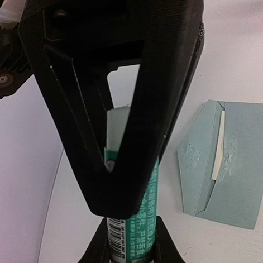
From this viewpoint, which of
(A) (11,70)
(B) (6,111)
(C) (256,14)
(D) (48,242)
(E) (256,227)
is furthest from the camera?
(D) (48,242)

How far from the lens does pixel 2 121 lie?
1.407 ft

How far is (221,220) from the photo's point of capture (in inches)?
10.74

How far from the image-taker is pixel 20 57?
0.095 m

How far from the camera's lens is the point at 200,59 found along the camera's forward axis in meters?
0.393

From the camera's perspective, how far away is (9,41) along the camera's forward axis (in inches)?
3.23

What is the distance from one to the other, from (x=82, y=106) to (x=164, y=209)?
32.7cm

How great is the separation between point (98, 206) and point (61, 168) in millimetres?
543

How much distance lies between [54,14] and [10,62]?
6.3 cm

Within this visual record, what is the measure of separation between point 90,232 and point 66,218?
102mm

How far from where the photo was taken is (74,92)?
6.3cm

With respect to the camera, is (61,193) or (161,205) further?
(61,193)

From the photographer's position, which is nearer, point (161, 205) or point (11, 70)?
point (11, 70)

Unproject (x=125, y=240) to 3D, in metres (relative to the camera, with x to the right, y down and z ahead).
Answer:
(-0.002, 0.042, 0.064)

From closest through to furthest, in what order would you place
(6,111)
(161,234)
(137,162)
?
(137,162) → (161,234) → (6,111)

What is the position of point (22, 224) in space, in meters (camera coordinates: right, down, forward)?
(-0.340, 0.292, 0.476)

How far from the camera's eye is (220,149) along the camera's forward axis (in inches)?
12.35

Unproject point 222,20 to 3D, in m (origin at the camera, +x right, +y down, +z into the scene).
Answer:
(0.230, -0.281, 0.387)

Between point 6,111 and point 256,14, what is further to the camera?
point 6,111

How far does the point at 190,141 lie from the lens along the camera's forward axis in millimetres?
353

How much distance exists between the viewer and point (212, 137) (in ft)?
1.083

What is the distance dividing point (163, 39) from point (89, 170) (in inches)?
1.71

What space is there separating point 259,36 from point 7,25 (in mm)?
457
